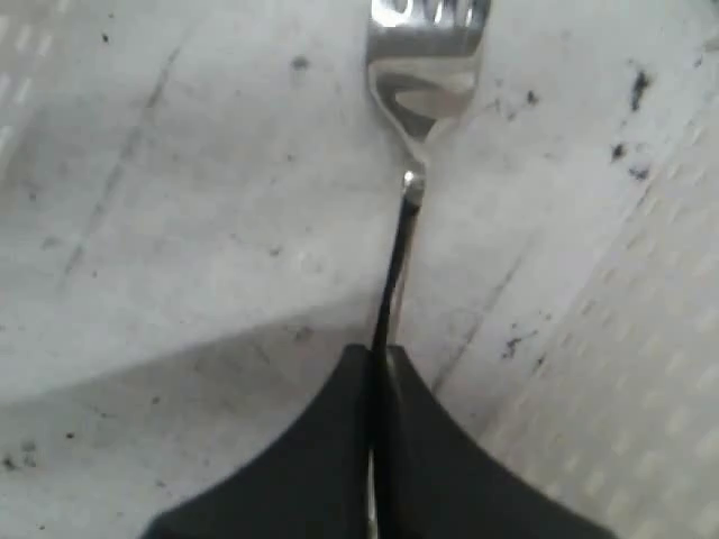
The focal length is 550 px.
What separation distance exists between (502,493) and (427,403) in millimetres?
27

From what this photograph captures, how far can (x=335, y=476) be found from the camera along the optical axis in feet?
0.222

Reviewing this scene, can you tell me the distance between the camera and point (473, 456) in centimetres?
7.5

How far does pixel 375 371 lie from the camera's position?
104mm

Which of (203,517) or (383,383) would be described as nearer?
(203,517)

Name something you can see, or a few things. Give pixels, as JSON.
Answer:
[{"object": "basket floor", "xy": [170, 225]}, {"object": "fork", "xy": [426, 67]}]

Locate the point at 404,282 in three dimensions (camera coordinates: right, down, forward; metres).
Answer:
(0.011, 0.008, 0.132)

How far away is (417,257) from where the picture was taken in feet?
0.440

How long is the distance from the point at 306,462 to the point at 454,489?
0.019m

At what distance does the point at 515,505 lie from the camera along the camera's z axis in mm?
61

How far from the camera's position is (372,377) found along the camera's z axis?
101 millimetres

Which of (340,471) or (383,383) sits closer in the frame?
(340,471)

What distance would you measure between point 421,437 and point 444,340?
60 millimetres

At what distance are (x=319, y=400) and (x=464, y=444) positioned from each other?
25 mm

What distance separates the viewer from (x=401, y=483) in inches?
2.65

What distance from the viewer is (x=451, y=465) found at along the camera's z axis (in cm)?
7.2

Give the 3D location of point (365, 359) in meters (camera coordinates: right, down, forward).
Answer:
(0.001, 0.022, 0.108)
